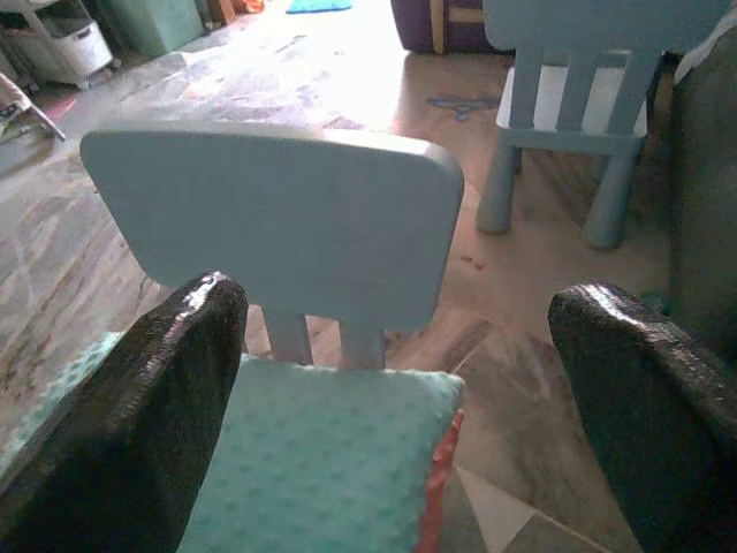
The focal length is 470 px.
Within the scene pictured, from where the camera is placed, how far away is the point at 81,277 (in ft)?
4.189

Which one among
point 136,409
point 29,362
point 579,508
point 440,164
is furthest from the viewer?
point 29,362

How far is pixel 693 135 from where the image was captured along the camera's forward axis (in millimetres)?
817

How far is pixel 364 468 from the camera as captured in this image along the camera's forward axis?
37.2 cm

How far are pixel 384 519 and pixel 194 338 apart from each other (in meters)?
0.329

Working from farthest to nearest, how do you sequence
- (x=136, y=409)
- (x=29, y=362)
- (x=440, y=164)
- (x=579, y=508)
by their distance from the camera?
(x=29, y=362) > (x=579, y=508) > (x=440, y=164) > (x=136, y=409)

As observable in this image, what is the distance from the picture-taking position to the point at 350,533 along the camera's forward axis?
342mm

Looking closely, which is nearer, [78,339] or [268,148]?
[268,148]

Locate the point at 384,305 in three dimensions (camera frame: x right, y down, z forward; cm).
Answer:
(1.3, 3.6, 44.8)

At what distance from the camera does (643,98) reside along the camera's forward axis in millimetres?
848

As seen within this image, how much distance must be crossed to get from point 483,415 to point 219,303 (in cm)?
87.4

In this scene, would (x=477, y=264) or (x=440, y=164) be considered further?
(x=477, y=264)

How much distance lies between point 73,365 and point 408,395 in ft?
1.237

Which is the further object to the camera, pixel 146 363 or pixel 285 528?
pixel 285 528

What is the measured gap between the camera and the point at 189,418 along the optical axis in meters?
0.072

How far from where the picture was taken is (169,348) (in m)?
0.068

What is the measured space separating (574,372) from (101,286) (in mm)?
1375

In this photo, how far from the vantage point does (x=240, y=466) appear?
1.262 feet

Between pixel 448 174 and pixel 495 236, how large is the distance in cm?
86.9

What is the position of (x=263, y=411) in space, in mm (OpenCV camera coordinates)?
(-96, 129, 419)

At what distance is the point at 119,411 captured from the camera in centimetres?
6.0

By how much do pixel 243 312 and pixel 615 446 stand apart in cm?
7.5

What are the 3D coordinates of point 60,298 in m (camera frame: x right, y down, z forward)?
(-0.821, 0.082, 1.229)
